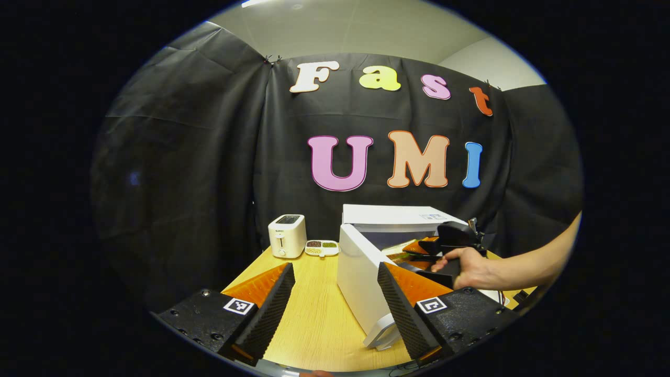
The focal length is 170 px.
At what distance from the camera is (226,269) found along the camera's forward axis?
54.9 cm

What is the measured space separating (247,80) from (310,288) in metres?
1.10

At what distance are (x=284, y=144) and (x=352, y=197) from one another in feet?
1.46

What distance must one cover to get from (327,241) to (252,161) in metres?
0.56

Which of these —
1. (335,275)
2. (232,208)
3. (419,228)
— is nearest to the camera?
(419,228)

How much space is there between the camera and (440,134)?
68.9 centimetres

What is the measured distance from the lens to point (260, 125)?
2.459ft

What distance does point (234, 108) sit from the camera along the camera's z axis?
586mm

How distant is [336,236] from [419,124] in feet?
2.54

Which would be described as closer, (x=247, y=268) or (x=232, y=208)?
(x=247, y=268)

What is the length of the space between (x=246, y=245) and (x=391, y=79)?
1255mm

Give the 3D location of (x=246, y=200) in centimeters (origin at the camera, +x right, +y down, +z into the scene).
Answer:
(-41.7, 4.9, 70.6)

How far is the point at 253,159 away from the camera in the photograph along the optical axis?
736mm

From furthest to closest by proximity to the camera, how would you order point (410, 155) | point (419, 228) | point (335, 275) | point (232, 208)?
point (410, 155) → point (232, 208) → point (335, 275) → point (419, 228)

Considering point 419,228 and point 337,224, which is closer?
point 419,228

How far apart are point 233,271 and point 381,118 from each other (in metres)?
1.08

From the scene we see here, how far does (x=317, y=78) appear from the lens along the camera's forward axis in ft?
2.42

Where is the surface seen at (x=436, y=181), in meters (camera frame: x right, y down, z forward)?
(0.509, -0.055, 0.726)

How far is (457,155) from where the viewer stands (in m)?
0.69

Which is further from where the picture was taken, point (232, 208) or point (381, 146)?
point (381, 146)

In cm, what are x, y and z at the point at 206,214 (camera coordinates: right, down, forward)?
(-49.0, 9.9, 49.5)

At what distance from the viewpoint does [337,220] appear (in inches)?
32.03

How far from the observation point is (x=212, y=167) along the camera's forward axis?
52.4 cm
